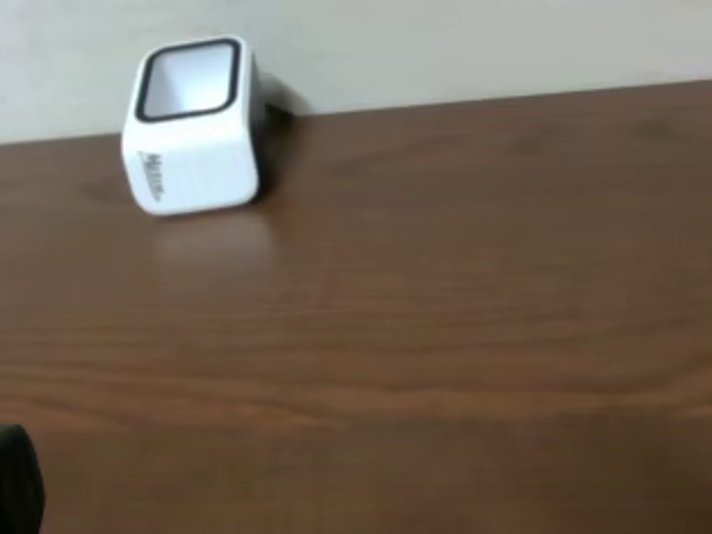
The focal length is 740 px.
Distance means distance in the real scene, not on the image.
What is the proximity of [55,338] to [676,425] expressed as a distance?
1.045ft

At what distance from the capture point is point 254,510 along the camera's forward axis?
300 mm

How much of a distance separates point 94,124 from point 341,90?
0.229 m

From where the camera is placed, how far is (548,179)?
0.459 meters

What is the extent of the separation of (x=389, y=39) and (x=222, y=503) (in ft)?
1.248

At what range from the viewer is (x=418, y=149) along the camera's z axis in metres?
0.523

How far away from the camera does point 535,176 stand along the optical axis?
46.4 cm

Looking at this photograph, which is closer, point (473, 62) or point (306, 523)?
point (306, 523)

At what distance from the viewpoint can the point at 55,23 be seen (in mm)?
611

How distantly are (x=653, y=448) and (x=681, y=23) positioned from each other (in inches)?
14.06

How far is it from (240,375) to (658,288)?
208mm

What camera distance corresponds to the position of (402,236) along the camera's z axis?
0.436 meters

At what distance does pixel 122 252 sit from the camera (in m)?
0.482

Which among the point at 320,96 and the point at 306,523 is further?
the point at 320,96

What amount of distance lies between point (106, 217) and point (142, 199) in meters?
0.043

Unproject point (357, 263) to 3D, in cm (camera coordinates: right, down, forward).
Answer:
(0.1, -0.3, 42.3)

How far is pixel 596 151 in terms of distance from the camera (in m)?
0.474

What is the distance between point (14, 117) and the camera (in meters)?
0.672

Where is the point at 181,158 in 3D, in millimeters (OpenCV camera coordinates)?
(-111, -70, 479)

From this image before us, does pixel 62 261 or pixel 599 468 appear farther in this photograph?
pixel 62 261

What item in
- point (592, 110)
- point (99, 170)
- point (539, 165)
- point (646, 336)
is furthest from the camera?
point (99, 170)

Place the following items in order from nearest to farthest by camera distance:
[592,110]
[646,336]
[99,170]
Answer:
[646,336] < [592,110] < [99,170]

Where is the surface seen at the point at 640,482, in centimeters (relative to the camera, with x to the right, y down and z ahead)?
(10.6, 8.0, 27.5)
